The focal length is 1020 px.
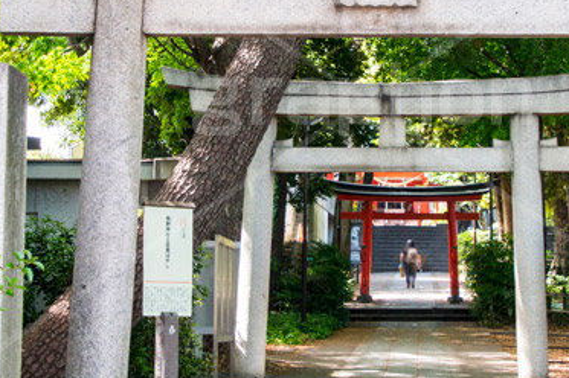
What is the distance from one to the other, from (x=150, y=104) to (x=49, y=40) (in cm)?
202

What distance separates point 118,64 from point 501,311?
1936cm

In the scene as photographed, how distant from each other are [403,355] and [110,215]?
12.4 m

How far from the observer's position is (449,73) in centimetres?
1831

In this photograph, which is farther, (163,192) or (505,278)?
(505,278)

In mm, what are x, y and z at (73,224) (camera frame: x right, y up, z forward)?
(-2734, -454, 13623)

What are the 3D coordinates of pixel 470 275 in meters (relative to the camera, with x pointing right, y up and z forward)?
(4.50, -2.08, 24.57)

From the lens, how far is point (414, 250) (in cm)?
3474

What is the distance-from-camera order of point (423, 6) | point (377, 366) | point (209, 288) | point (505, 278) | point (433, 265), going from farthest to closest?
point (433, 265), point (505, 278), point (377, 366), point (209, 288), point (423, 6)

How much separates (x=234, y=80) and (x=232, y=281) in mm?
2701

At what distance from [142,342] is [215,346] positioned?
1.38 meters

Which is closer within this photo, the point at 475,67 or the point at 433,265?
the point at 475,67

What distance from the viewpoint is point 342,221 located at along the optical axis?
2935 centimetres

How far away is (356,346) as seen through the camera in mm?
19478

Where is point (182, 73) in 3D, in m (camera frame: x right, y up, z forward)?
(-1.04, 1.18, 10.49)

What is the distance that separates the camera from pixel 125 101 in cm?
615

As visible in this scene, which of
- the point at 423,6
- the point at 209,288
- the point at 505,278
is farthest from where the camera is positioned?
the point at 505,278

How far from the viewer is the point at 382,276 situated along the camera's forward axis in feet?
145

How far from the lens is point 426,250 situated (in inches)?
1837

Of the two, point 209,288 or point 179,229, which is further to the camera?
point 209,288

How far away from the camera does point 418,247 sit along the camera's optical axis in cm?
4651

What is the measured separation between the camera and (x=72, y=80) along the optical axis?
14.1 metres

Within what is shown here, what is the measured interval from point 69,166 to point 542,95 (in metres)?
6.36
